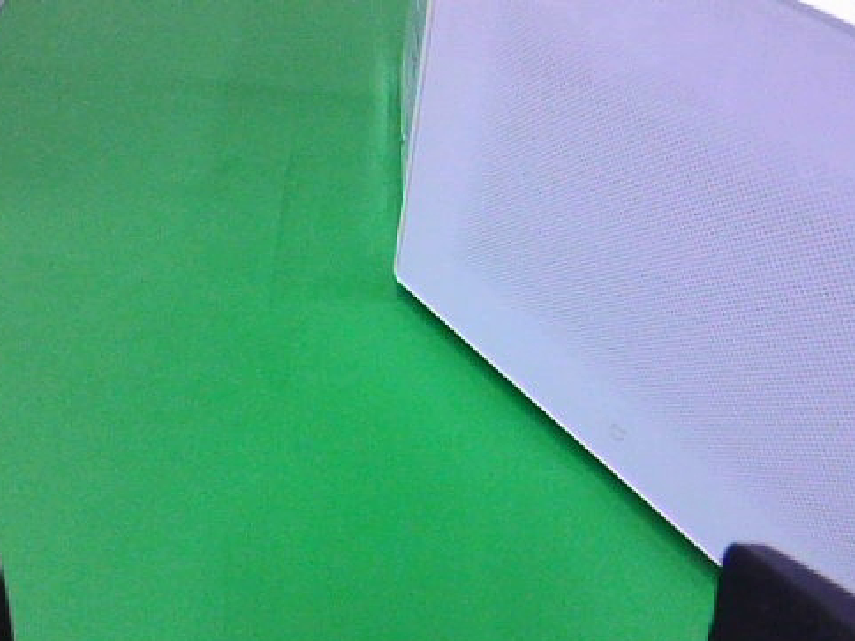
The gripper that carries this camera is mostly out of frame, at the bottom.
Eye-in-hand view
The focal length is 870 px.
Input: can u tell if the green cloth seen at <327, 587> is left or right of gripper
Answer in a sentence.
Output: The side of the gripper that the green cloth seen at <327, 587> is on is the left.
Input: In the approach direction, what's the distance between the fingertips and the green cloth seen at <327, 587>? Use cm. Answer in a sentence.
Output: For the fingertips to be even with the green cloth seen at <327, 587>, the arm must advance 25 cm.
